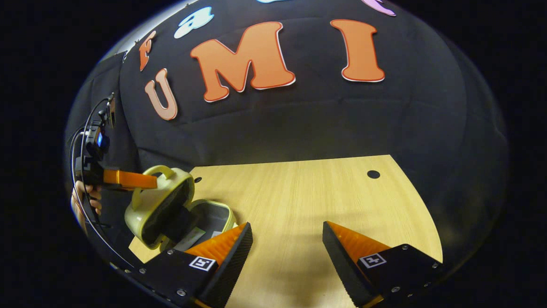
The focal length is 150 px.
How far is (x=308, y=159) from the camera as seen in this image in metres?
0.686

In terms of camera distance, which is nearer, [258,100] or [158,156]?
[258,100]

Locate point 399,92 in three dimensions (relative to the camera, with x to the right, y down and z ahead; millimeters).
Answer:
(461, -275, 369)

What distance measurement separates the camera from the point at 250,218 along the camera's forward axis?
465 millimetres

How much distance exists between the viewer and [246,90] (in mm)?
508

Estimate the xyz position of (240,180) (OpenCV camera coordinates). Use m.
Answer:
(-0.155, 0.136, 0.685)

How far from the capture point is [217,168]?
2.724ft

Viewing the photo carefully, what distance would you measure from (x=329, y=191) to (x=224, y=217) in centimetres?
38.5

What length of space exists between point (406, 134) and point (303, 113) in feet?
1.568

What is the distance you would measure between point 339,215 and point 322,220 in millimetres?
58

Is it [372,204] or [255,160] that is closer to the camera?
[372,204]

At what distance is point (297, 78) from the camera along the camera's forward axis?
1.469 feet

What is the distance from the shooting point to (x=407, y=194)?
0.362 meters

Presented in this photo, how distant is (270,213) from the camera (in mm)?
470

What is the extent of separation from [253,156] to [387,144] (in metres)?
0.640

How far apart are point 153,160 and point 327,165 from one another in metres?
1.081

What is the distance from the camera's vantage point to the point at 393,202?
1.181ft

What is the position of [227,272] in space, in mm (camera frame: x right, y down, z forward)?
(-33, 89, 68)

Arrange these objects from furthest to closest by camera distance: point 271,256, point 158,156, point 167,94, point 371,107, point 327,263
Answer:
point 158,156 > point 167,94 > point 371,107 > point 271,256 > point 327,263

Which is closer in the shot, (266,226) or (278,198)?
(266,226)

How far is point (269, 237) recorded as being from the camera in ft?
1.249

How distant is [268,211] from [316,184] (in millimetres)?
217

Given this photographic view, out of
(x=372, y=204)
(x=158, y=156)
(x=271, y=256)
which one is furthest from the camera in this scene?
(x=158, y=156)
